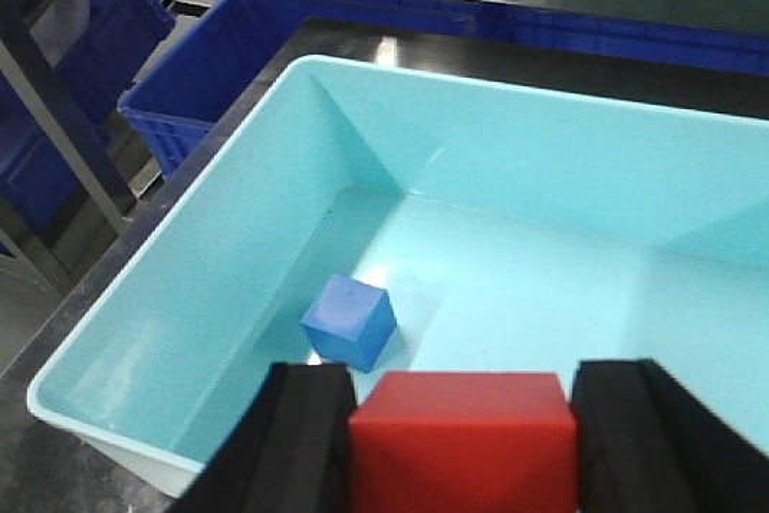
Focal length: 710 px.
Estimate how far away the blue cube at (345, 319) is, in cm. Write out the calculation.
Physical size ≈ 4.6 cm
Opposite edges: (314, 301), (386, 342)
Size in the image = √((386 - 314)² + (342 - 301)²) = 83 px
Distance from the camera = focal length × physical size / size in the image = 710 × 4.6 / 83 = 39.3 cm
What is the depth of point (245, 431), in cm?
9.3
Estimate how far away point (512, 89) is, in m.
0.370
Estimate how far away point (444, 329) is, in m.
0.396
